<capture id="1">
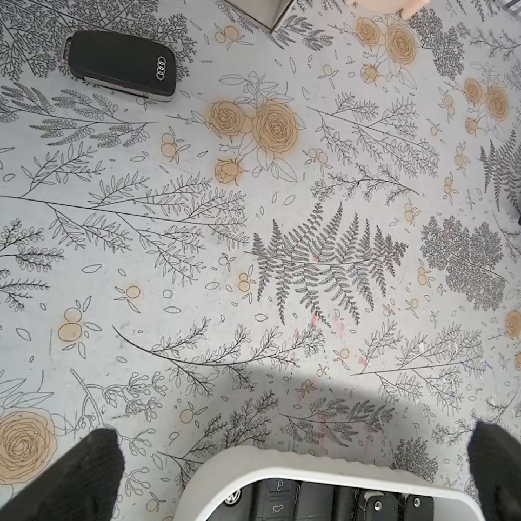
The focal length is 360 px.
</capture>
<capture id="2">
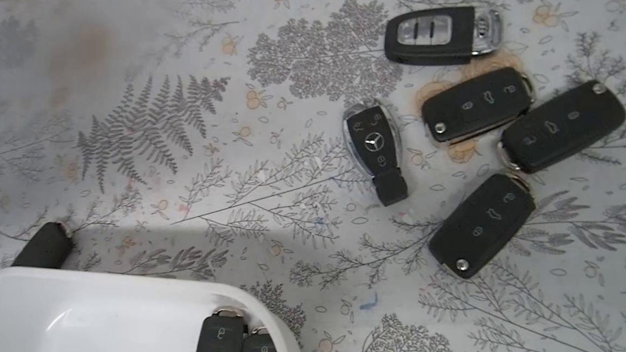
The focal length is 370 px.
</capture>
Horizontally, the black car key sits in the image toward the right.
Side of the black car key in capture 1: right.
